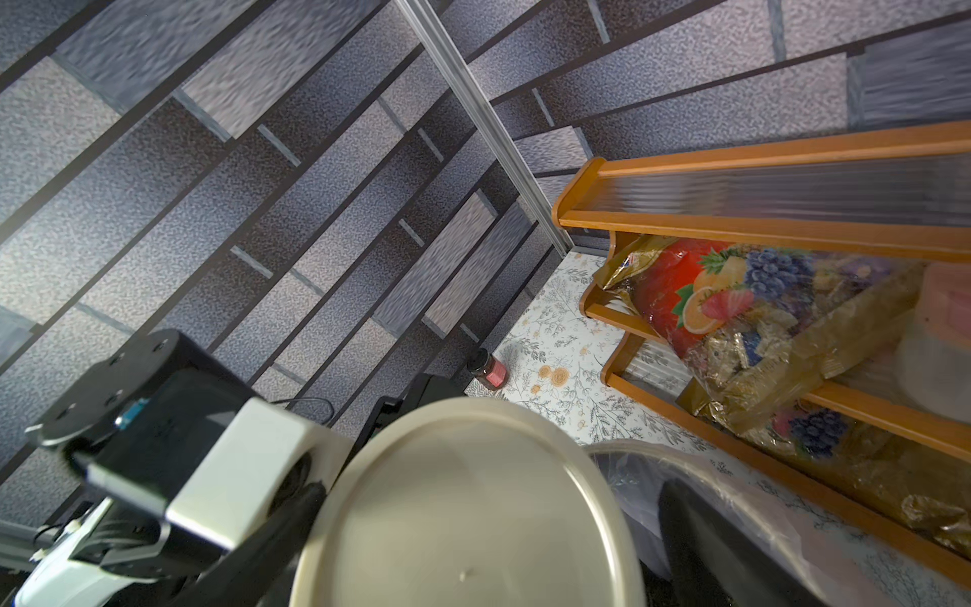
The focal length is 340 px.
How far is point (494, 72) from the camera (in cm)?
63.4
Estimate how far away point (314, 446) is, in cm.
9.4
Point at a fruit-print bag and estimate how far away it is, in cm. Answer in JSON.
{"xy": [766, 317], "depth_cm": 30.9}
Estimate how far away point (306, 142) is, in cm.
57.8
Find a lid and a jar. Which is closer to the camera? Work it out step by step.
Lid: at (527, 513), depth: about 9.5 cm
Jar: at (483, 365), depth: about 70.2 cm
Comparison: 9.5 < 70.2
Closer: lid
